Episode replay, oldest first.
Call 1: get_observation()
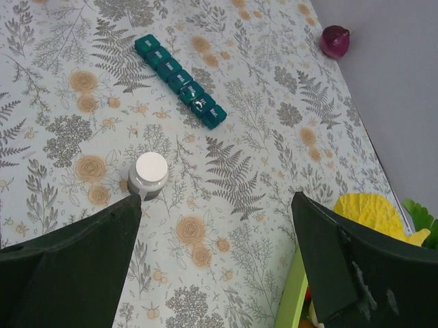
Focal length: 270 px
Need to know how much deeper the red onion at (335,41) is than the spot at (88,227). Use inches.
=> 21.2 in
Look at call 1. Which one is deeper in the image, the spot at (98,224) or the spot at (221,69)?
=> The spot at (221,69)
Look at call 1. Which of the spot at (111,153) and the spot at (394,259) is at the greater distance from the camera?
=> The spot at (111,153)
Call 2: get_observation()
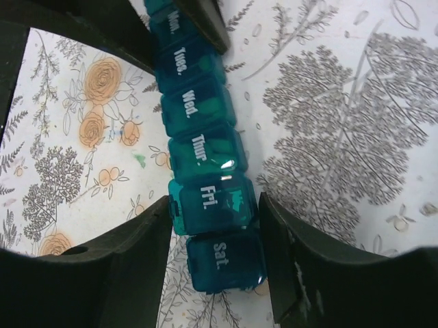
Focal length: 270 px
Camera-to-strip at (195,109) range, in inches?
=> 6.0 in
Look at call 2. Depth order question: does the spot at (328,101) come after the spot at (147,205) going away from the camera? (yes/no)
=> No
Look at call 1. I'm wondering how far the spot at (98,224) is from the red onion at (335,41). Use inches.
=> 27.7 in
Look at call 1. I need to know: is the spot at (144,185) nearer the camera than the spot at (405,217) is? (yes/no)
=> Yes
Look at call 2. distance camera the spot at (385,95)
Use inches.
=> 5.4 in
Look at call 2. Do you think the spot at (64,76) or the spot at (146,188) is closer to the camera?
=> The spot at (146,188)
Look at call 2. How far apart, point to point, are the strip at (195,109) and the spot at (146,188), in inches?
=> 2.7 in
